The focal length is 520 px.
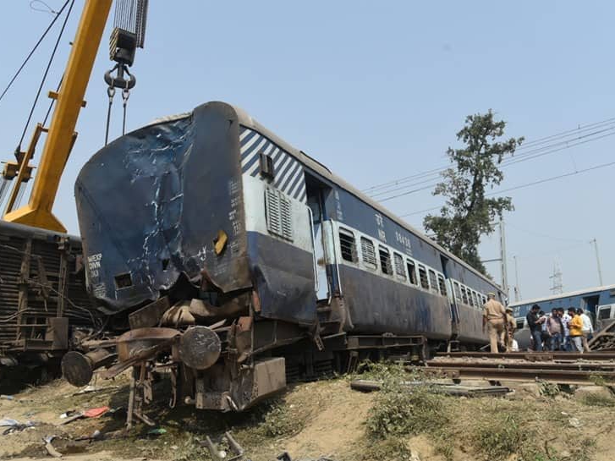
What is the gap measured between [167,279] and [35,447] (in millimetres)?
2327

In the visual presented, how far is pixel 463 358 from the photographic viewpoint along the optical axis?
11.7 meters

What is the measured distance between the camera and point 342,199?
808 centimetres

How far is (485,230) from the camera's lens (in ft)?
101

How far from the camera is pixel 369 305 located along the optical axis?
26.3ft

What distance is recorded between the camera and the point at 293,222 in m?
6.29

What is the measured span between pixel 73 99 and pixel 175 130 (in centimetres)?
710

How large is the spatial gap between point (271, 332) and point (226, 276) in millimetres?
883

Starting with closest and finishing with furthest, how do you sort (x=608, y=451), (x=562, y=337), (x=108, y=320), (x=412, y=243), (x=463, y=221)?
(x=608, y=451)
(x=108, y=320)
(x=412, y=243)
(x=562, y=337)
(x=463, y=221)

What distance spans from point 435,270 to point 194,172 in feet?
28.0

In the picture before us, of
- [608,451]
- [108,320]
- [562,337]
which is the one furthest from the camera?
[562,337]

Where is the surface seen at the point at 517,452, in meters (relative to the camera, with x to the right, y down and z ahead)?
(1.66, 1.76, 4.10)

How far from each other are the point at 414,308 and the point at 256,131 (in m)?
5.88

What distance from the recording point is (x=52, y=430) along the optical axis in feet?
21.5

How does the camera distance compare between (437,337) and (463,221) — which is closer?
(437,337)

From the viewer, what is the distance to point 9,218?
39.2 feet

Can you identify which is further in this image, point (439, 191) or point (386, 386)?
point (439, 191)

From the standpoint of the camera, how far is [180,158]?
6.25m

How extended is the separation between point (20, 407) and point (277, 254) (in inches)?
227

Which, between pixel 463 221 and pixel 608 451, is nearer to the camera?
pixel 608 451

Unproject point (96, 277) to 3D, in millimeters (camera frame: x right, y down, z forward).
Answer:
(-2706, 609, 6707)

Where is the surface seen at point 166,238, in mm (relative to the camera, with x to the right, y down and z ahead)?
(-1662, 100, 6140)

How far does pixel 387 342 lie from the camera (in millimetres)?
9057
